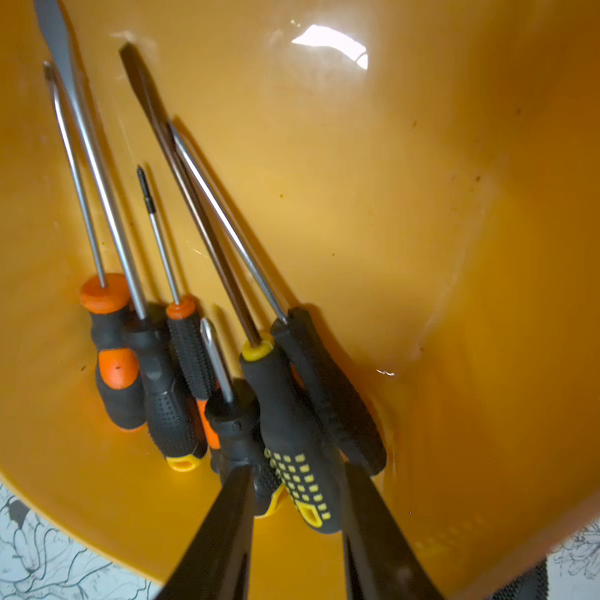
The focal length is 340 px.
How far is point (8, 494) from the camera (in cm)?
20.1
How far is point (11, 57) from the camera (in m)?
0.100
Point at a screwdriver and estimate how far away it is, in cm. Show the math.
Pixel: (233, 413)
Opposite edges: (201, 318), (262, 517)
Size in pixels = sqrt((262 - 201)**2 + (517 - 318)**2) = 208 px
Real size ~ 8.9 cm
Distance from the camera = focal length * real size / size in pixels = 340 * 8.9 / 208 = 14.5 cm
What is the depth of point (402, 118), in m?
0.096
